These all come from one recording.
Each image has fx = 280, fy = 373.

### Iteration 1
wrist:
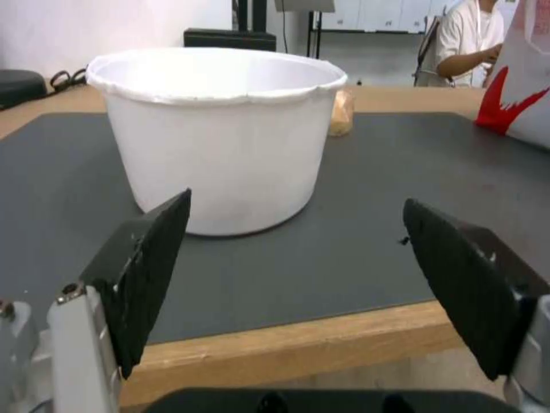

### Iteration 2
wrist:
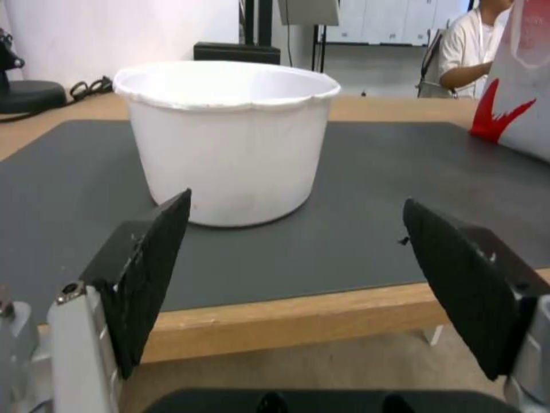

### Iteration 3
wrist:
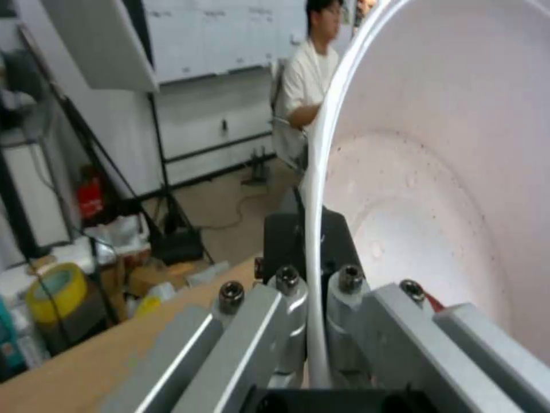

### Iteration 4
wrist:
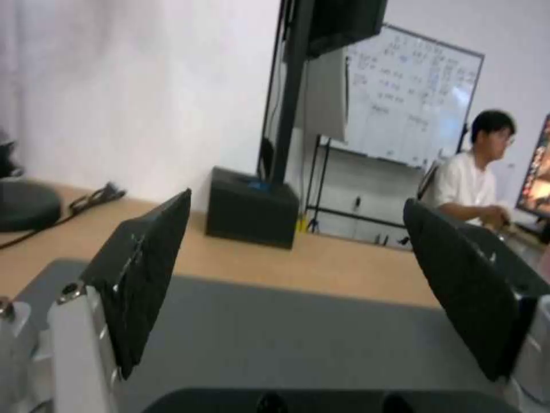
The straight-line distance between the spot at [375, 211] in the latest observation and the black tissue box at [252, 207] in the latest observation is 2828 millimetres.
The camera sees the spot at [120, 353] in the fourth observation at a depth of 79 millimetres.
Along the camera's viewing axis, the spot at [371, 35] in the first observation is 2813 millimetres out.
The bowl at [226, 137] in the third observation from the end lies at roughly 226 millimetres from the camera.
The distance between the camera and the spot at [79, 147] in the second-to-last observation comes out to 2148 millimetres.
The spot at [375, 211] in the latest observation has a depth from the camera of 3175 millimetres.
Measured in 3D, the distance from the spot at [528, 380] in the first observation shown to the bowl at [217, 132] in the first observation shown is 177 millimetres.
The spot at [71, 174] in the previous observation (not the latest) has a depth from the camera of 2122 millimetres.
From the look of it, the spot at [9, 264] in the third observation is 855 millimetres from the camera.
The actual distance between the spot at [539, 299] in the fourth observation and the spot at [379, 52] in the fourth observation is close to 2974 millimetres.
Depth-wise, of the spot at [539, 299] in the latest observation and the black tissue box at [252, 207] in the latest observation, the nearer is the spot at [539, 299] in the latest observation.
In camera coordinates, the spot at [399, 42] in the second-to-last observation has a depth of 176 millimetres.
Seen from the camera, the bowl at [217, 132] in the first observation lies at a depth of 193 millimetres.
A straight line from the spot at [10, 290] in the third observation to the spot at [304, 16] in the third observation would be 2816 millimetres long.
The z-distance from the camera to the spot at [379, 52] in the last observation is 2651 millimetres.
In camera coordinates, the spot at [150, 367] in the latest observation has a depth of 306 millimetres.
